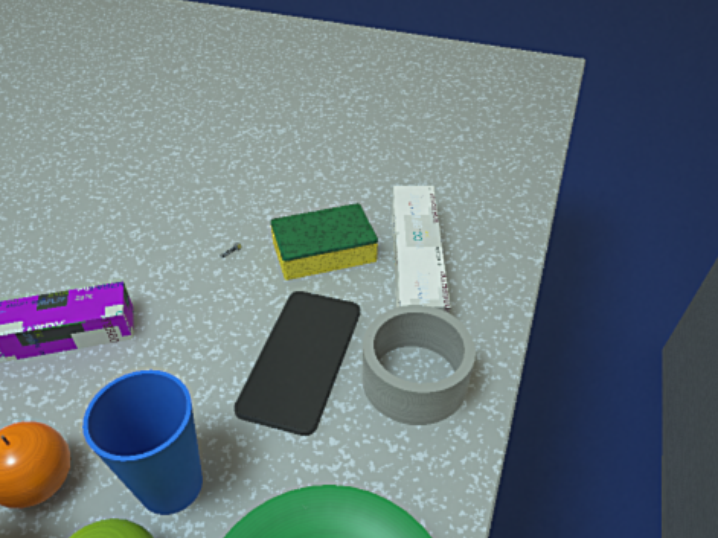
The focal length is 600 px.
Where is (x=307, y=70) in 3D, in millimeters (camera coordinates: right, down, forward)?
(-83, -313, 963)

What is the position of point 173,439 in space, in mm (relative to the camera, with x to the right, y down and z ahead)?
(-118, 108, 372)

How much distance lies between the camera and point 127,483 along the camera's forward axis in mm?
396

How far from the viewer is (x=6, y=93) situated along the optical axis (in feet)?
2.963

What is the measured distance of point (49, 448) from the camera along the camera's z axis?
0.425 meters

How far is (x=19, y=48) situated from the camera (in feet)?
3.338

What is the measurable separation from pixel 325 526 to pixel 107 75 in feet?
2.646

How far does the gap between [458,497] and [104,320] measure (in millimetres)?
342

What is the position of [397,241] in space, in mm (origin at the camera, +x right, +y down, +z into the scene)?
(38, -27, 610)

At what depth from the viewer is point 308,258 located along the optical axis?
0.608m

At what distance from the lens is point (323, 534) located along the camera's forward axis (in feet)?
1.391

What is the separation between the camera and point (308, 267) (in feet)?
2.018

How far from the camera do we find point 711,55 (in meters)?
2.447

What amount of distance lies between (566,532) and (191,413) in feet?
2.943

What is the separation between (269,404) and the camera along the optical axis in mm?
501
